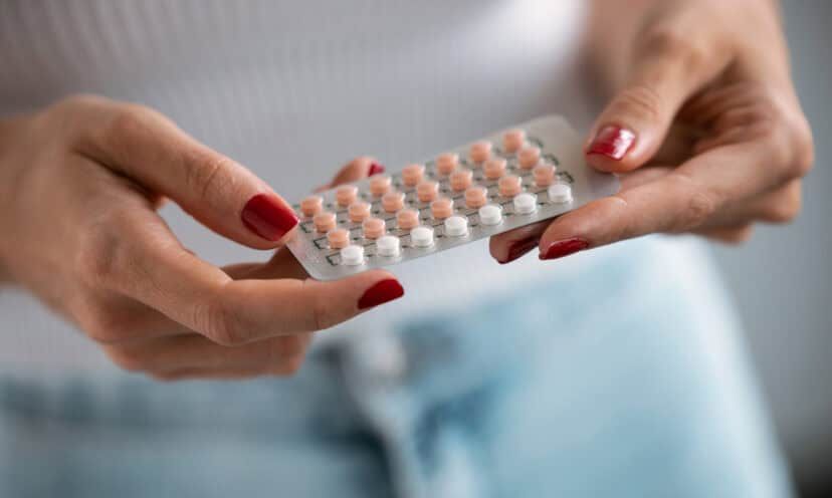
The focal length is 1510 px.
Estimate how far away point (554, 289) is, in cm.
54.4
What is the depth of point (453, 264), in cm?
54.0
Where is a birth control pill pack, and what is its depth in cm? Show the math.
Position in the image: (447, 200)
Endpoints: (290, 248), (613, 176)
Apparent size = sqrt((613 - 290)^2 + (248 - 176)^2) = 331 px
Actual size: about 9.6 cm
Depth = focal length * actual size / apparent size = 1510 * 9.6 / 331 = 43.8 cm
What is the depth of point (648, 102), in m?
0.435
